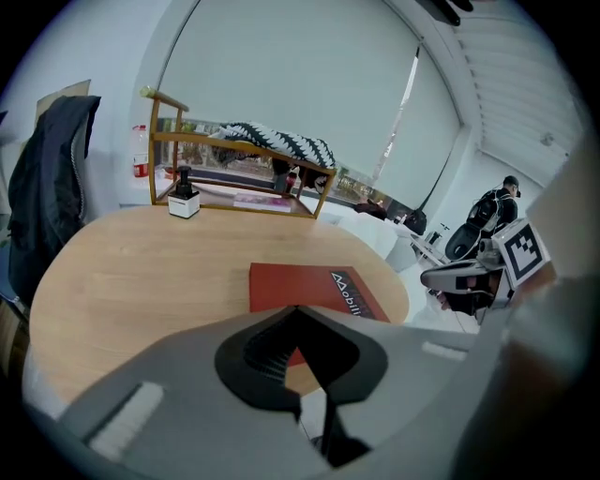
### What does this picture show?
A gripper reaches toward a round-edged wooden table with a red box-like item and a small dark bottle on it, in a bright room with a wooden rack, window blinds and a person in the background.

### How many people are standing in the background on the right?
One person

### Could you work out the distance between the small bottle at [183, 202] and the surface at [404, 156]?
183.0 centimeters or so.

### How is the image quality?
The view is a wide, distorted fisheye with dark corners, and it looks a little soft and blurry at the right edge.

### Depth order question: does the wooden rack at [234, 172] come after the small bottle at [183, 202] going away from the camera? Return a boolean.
True

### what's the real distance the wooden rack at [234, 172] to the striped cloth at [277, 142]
Somewhere around 70.4 centimeters.

